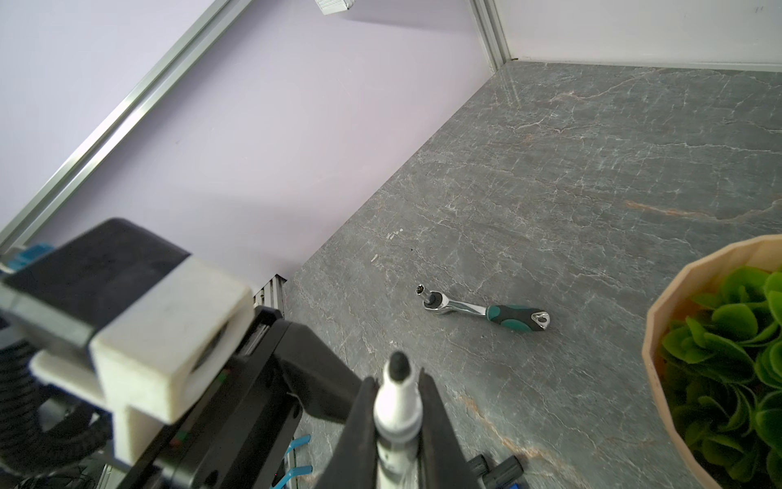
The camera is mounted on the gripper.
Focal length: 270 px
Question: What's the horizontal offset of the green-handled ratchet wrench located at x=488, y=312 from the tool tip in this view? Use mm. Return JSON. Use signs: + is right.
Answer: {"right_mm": 109}

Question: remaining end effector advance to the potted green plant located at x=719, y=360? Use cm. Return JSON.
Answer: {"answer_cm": 3.5}

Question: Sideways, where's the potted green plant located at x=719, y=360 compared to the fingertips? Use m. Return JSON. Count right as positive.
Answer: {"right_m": 0.167}

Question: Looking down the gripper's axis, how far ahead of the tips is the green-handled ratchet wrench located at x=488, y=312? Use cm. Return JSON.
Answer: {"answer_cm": 17.9}

